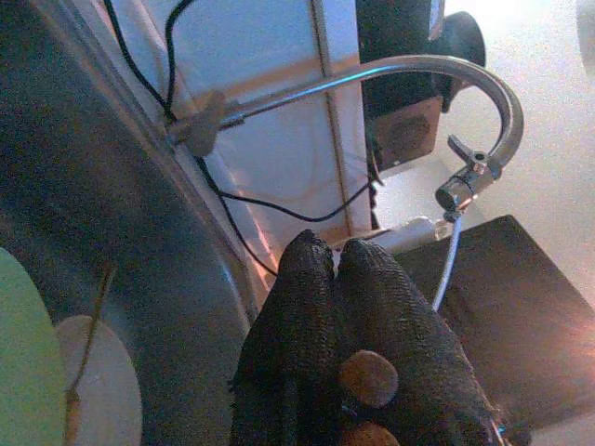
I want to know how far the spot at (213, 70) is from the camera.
around 16.0 inches

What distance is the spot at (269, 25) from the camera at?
around 15.0 inches

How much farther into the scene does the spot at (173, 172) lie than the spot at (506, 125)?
around 2.2 inches

